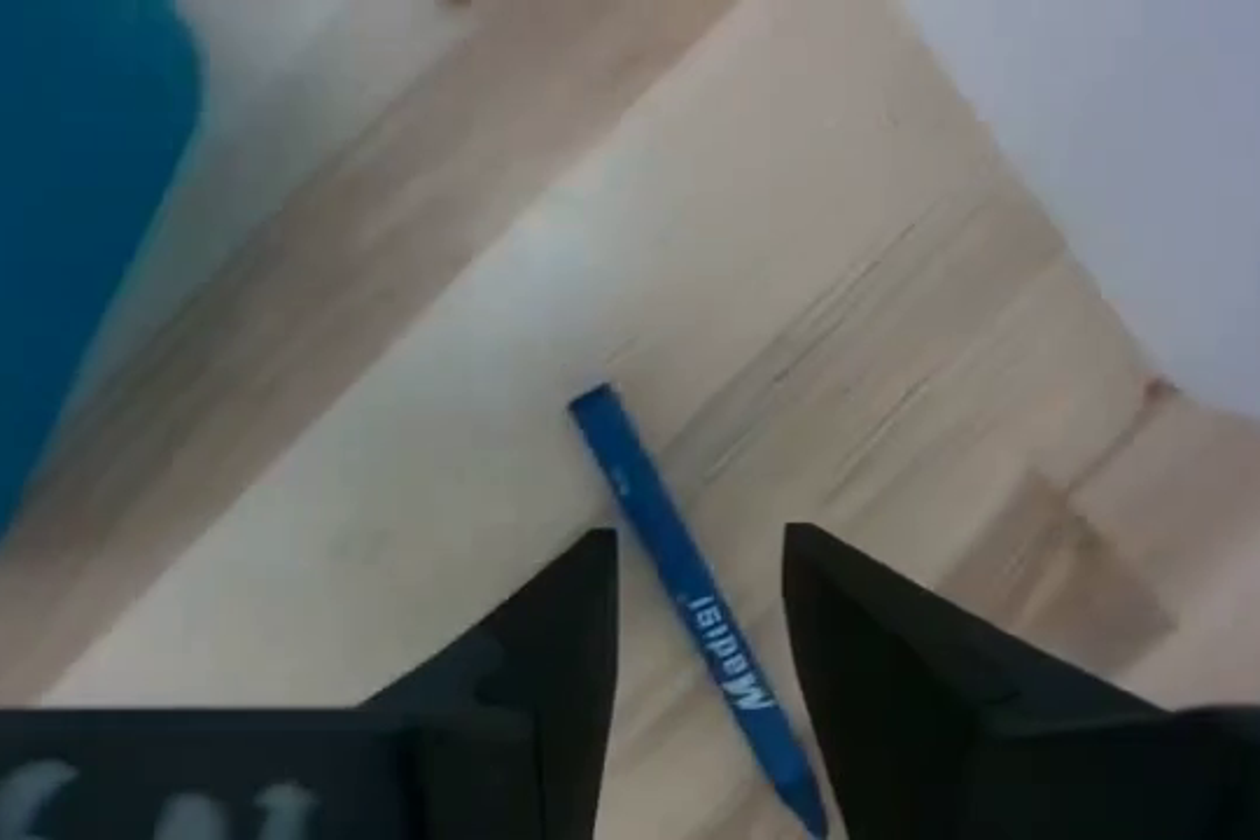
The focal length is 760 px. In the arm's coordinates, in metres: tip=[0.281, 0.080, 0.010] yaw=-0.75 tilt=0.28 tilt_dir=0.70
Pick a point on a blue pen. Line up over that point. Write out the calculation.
Blue pen: pixel (598, 409)
Spot straight below the gripper: (688, 538)
Error right in the picture: about -0.014 m
Error up in the picture: about 0.021 m
Picture right, in the arm's axes = (cos(yaw), sin(yaw)) = (cos(-0.75), sin(-0.75)) = (0.732, -0.682)
Picture up, in the arm's axes = (-sin(yaw), cos(yaw)) = (0.682, 0.732)
Move = error right * picture right + error up * picture up = -0.014 * (0.732, -0.682) + 0.021 * (0.682, 0.732) = (0.004, 0.025) m
New position = tip + move = (0.281, 0.080) + (0.004, 0.025) = (0.285, 0.105) m
Distance to move = sqrt(0.004^2 + 0.025^2) = 0.025 m
Lined up before moving (within 0.02 m)? 0.025 >= 0.02, so no
